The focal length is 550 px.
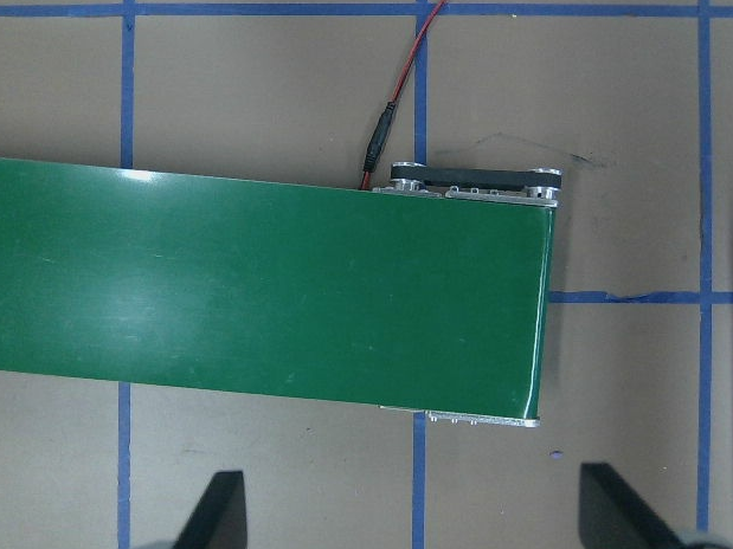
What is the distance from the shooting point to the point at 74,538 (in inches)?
17.92

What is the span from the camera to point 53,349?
1.287ft

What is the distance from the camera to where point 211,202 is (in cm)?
38.7

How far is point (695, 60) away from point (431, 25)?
221 mm

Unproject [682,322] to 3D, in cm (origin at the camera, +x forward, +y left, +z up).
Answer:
(45.1, -26.2, -4.0)

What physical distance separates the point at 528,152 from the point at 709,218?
0.161 m

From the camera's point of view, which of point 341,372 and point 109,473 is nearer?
point 341,372

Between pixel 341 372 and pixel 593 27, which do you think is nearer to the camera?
pixel 341 372

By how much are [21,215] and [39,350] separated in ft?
0.319

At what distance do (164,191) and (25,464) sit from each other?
26.7cm

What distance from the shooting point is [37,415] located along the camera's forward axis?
1.491 feet

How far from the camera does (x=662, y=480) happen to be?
45.3 cm

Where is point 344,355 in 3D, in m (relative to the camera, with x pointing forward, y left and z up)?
(0.387, 0.016, -0.057)

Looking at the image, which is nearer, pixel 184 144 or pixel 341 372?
pixel 341 372

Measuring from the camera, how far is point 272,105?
450 millimetres

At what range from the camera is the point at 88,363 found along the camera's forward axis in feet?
1.285

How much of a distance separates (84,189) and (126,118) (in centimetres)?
9.2

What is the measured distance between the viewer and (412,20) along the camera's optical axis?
0.448 meters

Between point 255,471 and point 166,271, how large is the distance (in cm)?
18.4

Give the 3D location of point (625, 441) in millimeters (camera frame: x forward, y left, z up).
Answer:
(452, -215, -139)

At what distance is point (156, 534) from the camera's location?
1.492 feet
